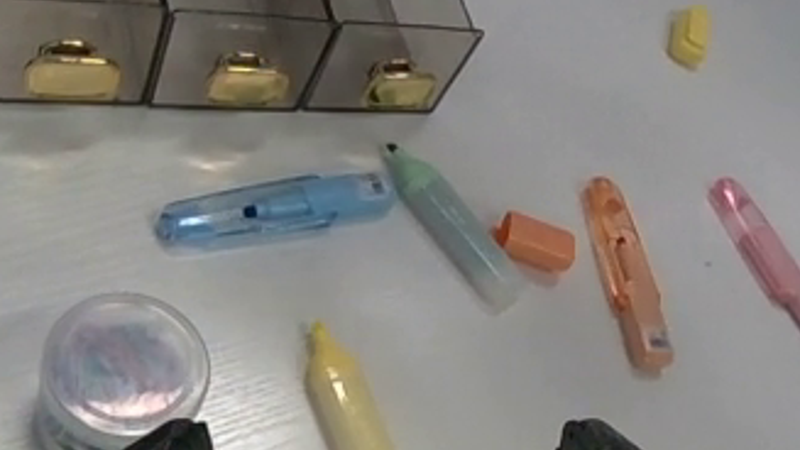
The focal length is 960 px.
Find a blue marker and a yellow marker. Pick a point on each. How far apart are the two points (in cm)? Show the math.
Blue marker: pixel (311, 201), depth ≈ 45.6 cm
Yellow marker: pixel (333, 380), depth ≈ 41.9 cm
Difference in the image plane ≈ 8.4 cm
Depth difference = 45.6 − 41.9 = 3.7 cm
Distance = √(difference in the image plane² + depth difference²) = √(8.4² + 3.7²) = 9.2 cm
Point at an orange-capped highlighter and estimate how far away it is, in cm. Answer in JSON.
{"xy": [617, 243], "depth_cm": 52.9}
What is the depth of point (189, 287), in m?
0.424
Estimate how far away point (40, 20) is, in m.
0.388
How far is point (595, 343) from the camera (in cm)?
50.1
